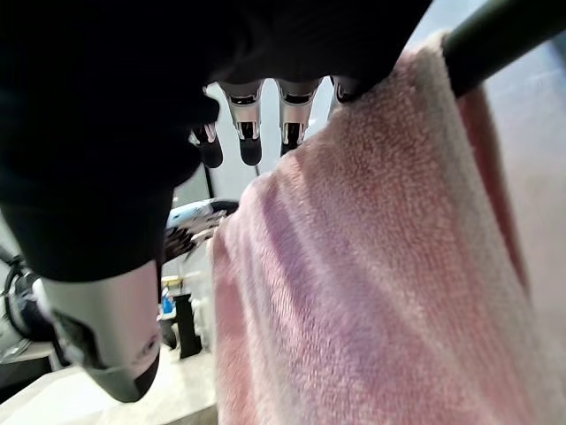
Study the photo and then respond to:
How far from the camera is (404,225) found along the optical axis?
0.085 meters

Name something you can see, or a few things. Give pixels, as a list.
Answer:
- towel (371, 266)
- dark rail (504, 36)

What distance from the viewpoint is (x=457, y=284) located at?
0.078 m

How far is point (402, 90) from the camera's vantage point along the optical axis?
0.082 metres

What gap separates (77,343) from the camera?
0.227 ft

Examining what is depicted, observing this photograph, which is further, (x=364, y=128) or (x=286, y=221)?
(x=286, y=221)

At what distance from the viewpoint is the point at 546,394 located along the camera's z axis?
0.067 m

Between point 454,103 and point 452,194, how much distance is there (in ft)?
0.078

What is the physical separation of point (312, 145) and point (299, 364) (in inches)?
3.26

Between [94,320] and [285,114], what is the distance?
0.460 feet

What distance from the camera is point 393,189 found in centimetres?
8.6

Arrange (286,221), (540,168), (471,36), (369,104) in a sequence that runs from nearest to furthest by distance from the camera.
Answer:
(471,36) < (369,104) < (286,221) < (540,168)

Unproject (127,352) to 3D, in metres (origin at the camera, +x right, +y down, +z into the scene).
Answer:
(-0.037, 0.033, 0.073)

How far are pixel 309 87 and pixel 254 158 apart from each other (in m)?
0.071

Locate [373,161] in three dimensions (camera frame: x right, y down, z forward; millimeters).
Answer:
(33, -20, 88)

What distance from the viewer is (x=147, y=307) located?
73mm

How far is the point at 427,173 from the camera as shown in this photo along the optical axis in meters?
0.080

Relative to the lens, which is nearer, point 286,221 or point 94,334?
point 94,334
